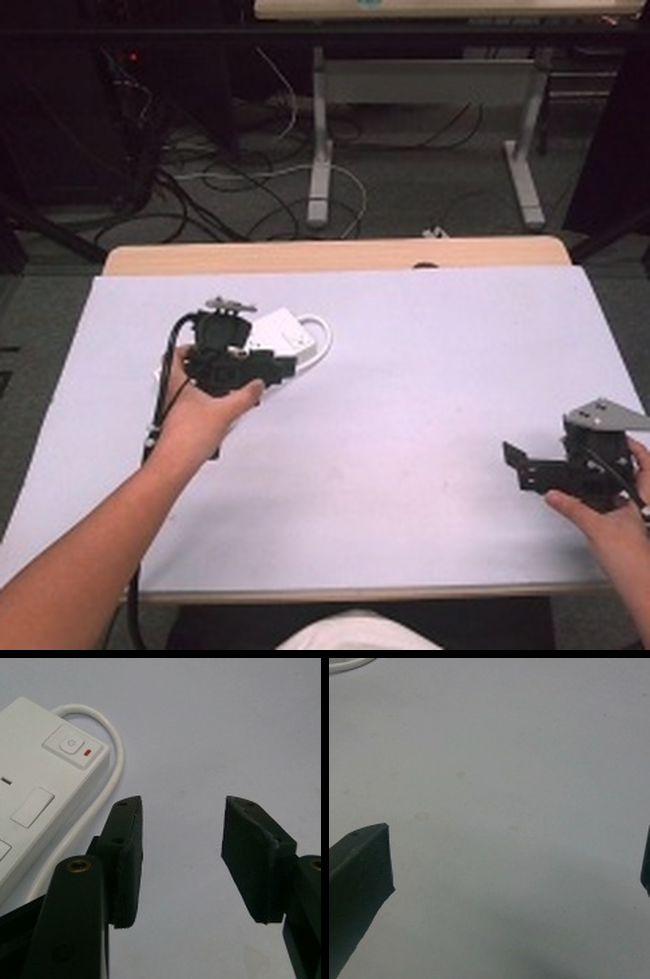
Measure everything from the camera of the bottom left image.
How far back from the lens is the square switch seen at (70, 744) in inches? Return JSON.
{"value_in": 8.7}
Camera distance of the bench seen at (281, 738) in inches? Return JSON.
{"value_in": 12.7}
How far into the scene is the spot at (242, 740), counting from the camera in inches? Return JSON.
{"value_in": 12.0}
